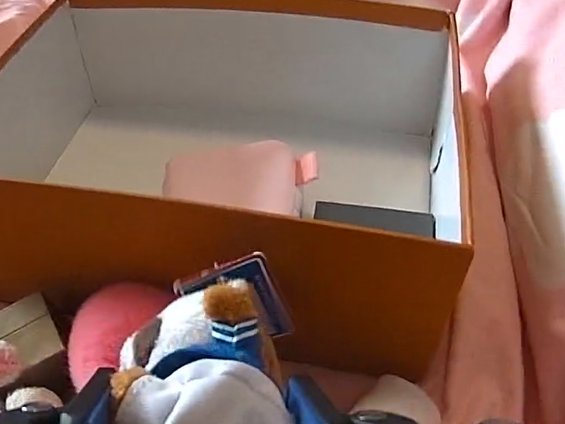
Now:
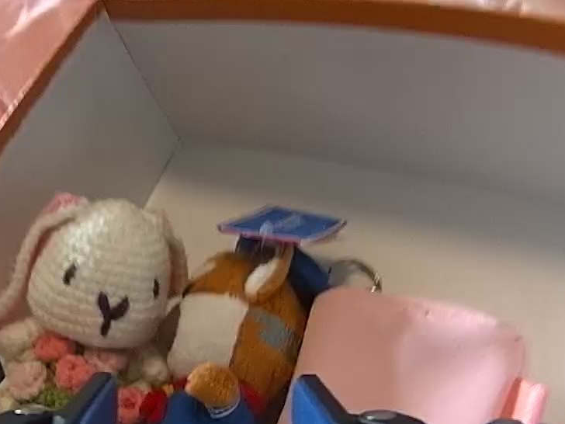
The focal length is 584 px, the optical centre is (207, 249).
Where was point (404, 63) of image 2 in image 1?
[241, 32]
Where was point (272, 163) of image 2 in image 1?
[159, 114]
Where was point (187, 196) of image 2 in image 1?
[103, 135]
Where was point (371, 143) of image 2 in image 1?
[223, 91]
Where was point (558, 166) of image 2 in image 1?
[339, 92]
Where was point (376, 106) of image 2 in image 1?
[225, 64]
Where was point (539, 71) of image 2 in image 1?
[317, 28]
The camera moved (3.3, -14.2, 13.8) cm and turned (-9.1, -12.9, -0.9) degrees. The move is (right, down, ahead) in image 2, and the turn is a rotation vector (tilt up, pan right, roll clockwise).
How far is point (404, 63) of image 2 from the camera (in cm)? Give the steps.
Same point in image 1: (241, 32)
Lens distortion: too large to triangulate
Depth by eye ~ 22.2 cm
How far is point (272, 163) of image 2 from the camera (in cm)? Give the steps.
Same point in image 1: (159, 114)
Lens distortion: small
Without the rotation = (159, 114) rotated by (9.1, 12.9, 0.9) degrees = (295, 10)
Parallax in y = 10 - 163 = -153 px
Pixels from centre = 10 - 249 = -239 px
Depth = (focal length * move down - pixels from centre * move ahead) / parallax = (584 * (-14.2) - (-239) * 13.8) / (-153) = (-8292.8 - (-3298.2)) / (-153) = -4994.6 / (-153) = 32.6 cm
